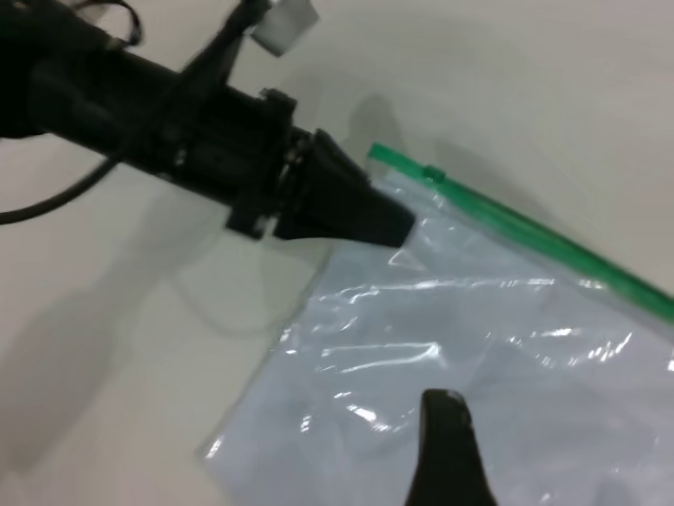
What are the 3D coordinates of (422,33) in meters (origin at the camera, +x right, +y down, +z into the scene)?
(0.061, -0.151, 0.433)

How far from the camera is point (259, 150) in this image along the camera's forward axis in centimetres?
27.2

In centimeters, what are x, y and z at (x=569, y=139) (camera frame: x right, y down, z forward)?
(13.2, -6.6, 35.9)

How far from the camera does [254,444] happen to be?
15.32 inches

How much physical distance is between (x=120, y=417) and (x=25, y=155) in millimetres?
279

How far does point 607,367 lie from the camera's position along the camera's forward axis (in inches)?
12.11

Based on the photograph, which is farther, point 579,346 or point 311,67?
point 311,67

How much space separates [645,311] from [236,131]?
210 mm

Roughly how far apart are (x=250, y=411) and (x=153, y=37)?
300 mm

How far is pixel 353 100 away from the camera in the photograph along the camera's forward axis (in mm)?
440

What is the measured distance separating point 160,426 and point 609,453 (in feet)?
0.888

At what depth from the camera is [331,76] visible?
1.501 feet

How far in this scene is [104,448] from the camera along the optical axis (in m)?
0.434

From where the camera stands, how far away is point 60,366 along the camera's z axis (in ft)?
1.590

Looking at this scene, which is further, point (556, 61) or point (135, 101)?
point (556, 61)

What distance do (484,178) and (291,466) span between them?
201mm

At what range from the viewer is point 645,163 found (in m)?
0.335

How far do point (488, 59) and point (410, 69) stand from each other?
0.170 feet

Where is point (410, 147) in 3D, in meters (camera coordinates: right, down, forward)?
(0.050, -0.070, 0.405)

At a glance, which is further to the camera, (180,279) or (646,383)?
(180,279)

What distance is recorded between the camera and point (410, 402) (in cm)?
34.7
